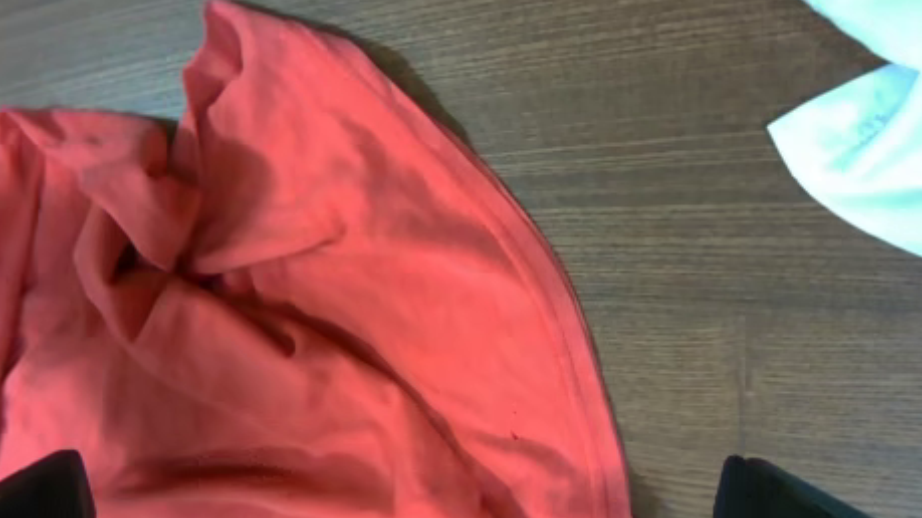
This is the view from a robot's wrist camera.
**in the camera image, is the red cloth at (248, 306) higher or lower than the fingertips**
higher

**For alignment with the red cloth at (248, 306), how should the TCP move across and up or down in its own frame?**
9 centimeters to the left, 10 centimeters down

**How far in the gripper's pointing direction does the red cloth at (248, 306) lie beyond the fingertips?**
22 centimeters

